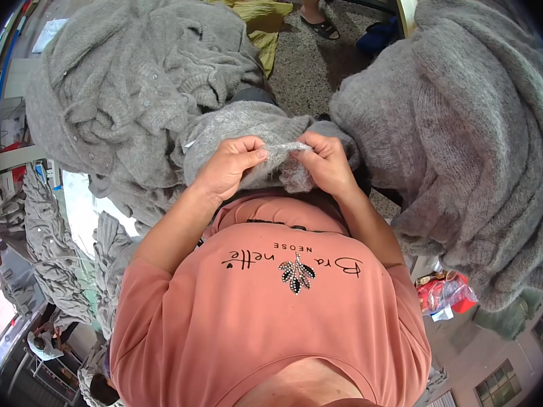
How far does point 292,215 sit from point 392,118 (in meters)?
0.214

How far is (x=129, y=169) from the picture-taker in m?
0.449

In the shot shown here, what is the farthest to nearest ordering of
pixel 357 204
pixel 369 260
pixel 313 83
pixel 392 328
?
pixel 313 83 > pixel 357 204 > pixel 369 260 > pixel 392 328

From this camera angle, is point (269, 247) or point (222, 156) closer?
point (269, 247)

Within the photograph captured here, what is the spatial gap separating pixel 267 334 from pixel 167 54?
0.579 meters

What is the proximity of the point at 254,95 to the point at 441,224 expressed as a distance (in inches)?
18.30

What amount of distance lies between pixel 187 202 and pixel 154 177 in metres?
0.324

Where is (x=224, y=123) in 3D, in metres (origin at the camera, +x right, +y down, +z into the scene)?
(-0.089, -0.151, 0.368)

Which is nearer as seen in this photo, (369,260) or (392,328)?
(392,328)

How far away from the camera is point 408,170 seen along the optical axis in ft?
0.860

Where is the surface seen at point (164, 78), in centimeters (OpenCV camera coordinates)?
(-23.3, -27.7, 35.3)

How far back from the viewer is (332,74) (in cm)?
85.1

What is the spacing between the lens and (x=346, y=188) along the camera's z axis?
0.869 feet

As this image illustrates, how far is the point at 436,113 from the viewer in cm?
17.3

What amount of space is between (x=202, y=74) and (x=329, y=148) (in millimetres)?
401

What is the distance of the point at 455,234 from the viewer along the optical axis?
0.251m

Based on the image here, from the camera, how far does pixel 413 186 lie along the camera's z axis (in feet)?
0.932

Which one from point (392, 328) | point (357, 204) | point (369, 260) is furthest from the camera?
point (357, 204)

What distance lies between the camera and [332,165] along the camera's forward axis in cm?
25.6

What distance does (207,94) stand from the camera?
1.530ft

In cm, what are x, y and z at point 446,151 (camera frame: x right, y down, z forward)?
(21.2, -6.4, 17.9)

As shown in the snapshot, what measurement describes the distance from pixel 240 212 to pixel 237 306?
0.192m
